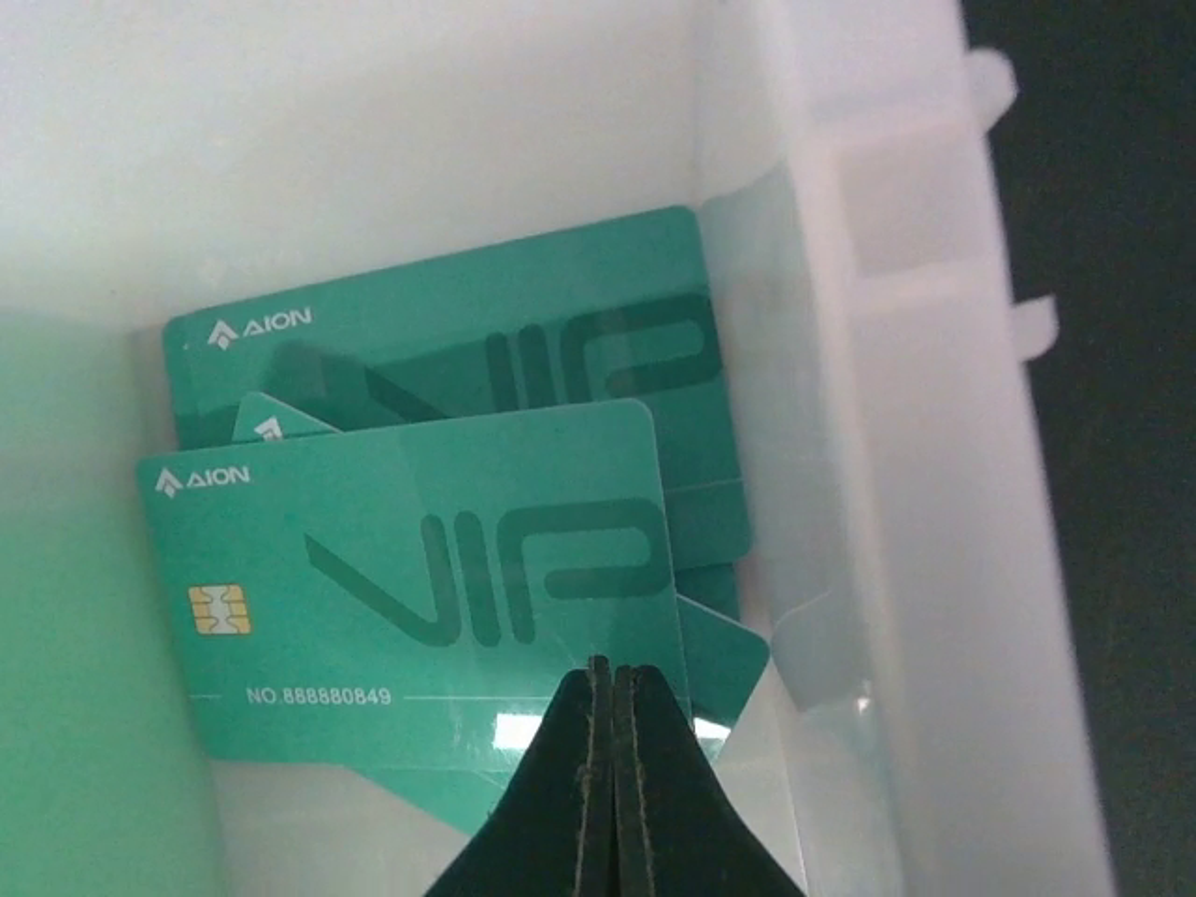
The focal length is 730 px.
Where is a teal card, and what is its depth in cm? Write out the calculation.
Pixel: (387, 593)
Endpoints: (396, 428), (434, 769)
Span in pixels = √((434 - 396)² + (769 - 428)²) = 343 px
True span ≈ 5.3 cm
Depth = focal length · true span / span in pixels = 730 · 5.3 / 343 = 11.3 cm
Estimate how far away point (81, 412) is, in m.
0.111
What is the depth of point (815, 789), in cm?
9.6
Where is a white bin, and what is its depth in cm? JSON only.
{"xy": [953, 677], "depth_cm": 3.9}
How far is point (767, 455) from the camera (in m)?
0.095
